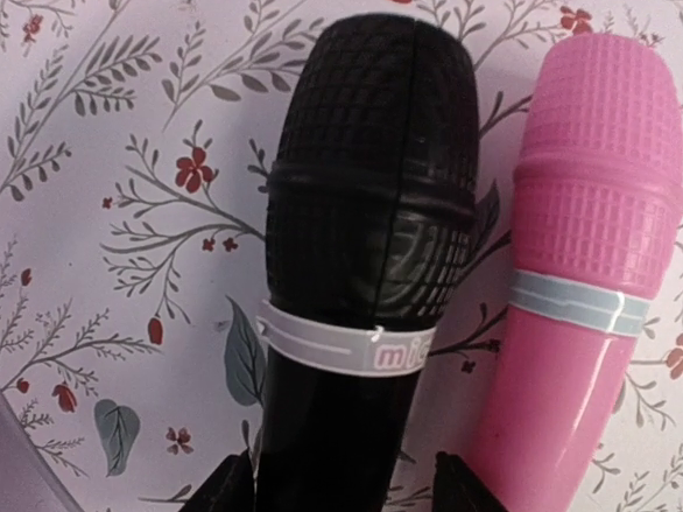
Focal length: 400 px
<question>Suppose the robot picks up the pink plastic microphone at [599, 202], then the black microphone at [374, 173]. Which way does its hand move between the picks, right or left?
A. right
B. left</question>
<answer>B</answer>
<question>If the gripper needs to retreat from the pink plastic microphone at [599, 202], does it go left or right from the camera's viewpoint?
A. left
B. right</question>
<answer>A</answer>
